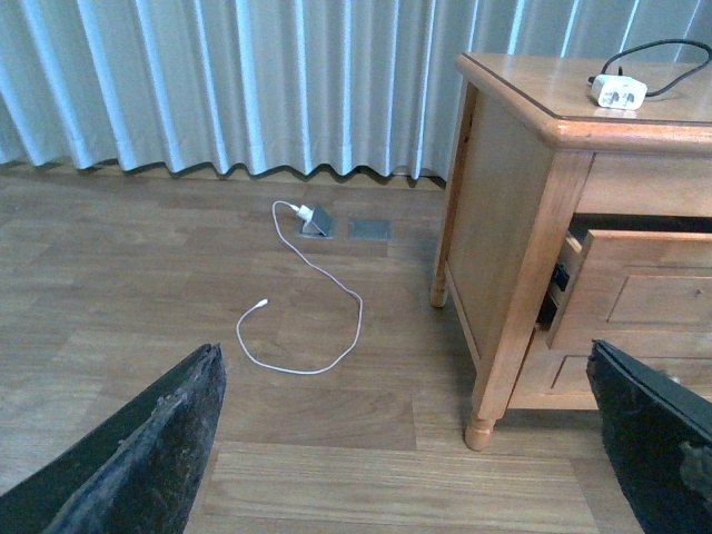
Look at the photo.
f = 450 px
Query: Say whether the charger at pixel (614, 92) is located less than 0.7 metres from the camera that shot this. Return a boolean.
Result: true
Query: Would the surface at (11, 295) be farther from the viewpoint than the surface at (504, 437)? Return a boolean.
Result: true
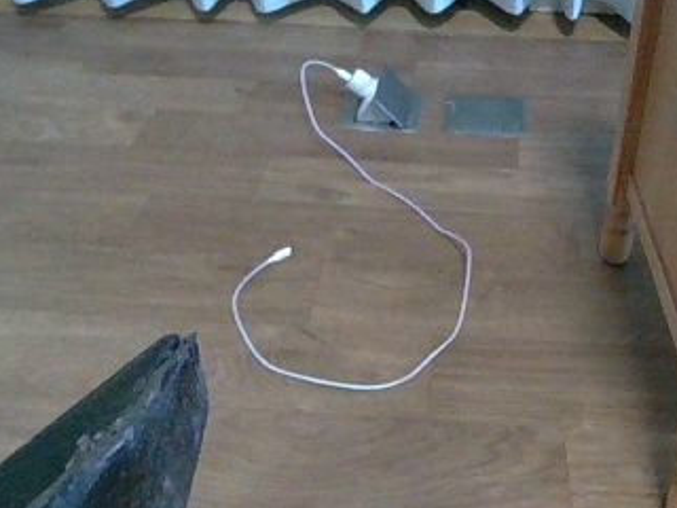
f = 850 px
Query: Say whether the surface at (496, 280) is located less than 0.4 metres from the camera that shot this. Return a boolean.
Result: false
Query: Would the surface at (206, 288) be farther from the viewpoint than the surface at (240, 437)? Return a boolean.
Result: true
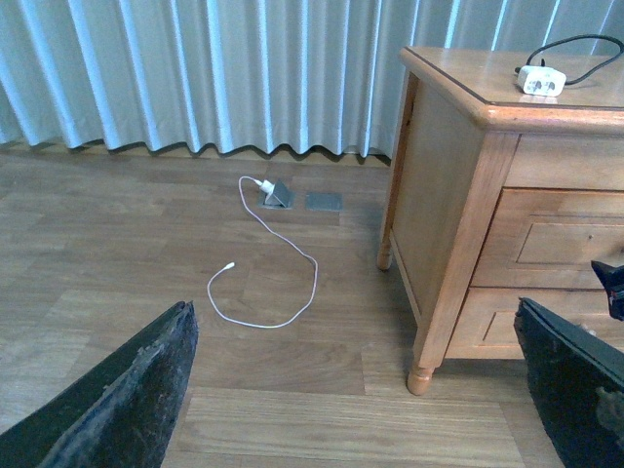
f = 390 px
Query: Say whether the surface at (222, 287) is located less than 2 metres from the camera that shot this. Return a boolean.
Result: true
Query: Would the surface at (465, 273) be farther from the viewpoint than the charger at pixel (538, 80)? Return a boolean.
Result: true
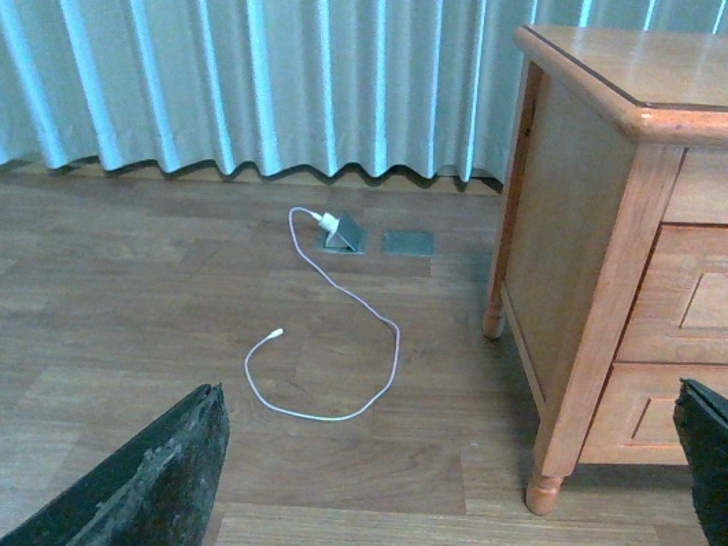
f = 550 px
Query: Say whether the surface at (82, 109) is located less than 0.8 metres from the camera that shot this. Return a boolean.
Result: false
